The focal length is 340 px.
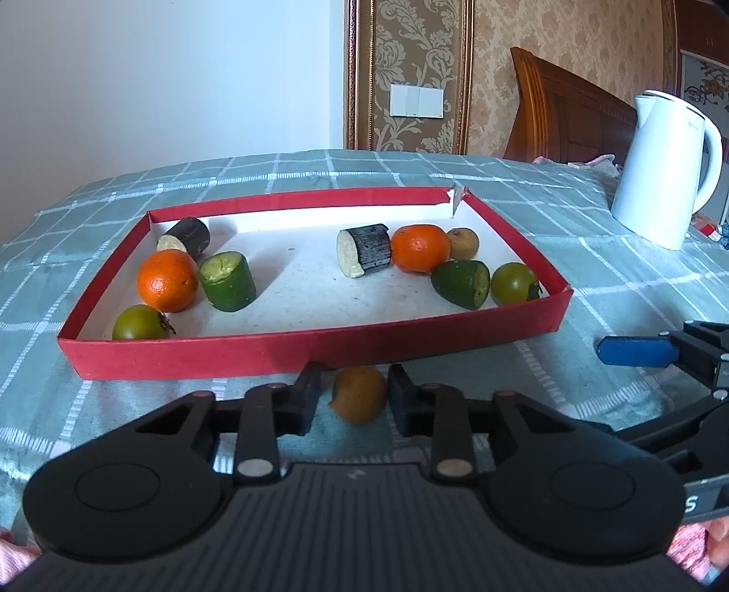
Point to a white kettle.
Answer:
[660, 168]

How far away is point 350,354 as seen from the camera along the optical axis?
0.17 meters

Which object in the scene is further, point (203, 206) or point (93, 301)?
point (203, 206)

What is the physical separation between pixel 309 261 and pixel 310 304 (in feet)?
0.18

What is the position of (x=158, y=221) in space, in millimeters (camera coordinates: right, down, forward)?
(-191, -64, 285)

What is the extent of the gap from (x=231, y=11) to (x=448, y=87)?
2.072ft

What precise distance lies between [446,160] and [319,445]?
0.57 metres

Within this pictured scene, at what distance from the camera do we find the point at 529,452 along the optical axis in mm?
60

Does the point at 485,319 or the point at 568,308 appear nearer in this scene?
the point at 485,319

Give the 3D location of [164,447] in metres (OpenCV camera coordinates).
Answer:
(-0.042, 0.035, 0.061)

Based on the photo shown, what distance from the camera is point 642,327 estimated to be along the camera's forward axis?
0.674 ft

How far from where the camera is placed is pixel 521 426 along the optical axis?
0.07 metres

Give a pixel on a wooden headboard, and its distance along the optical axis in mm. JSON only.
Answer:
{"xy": [569, 119], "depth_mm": 1006}

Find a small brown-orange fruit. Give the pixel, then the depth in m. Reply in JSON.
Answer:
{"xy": [358, 401], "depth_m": 0.136}

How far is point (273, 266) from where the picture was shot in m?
0.26

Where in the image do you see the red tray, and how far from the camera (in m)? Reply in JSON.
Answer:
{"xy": [318, 350], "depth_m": 0.161}

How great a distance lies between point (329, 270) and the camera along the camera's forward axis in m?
0.26

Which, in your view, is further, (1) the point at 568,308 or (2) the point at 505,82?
(2) the point at 505,82

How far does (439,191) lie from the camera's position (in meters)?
0.33

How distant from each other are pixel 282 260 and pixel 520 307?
0.589ft

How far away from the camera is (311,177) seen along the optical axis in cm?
46.7
